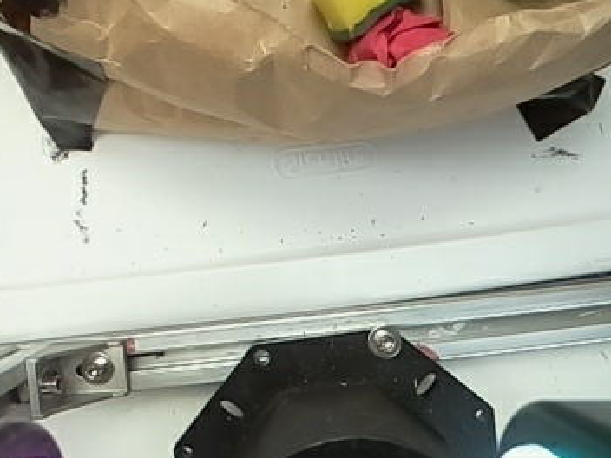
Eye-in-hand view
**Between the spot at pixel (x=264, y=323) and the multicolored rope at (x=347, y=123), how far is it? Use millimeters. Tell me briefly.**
This photo doesn't show any multicolored rope.

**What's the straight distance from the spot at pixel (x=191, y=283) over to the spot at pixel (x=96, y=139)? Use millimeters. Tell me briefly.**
Estimated: 90 mm.

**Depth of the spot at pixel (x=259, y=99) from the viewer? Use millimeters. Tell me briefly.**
176 mm.

